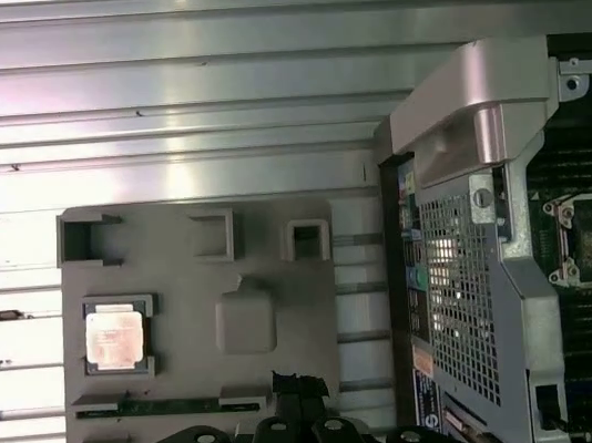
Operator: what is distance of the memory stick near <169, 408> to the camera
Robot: 0.330 m.
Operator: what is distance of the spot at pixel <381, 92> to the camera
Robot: 0.374 m.
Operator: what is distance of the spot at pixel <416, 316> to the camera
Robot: 0.334 m.
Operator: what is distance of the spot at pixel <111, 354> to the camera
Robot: 0.324 m.
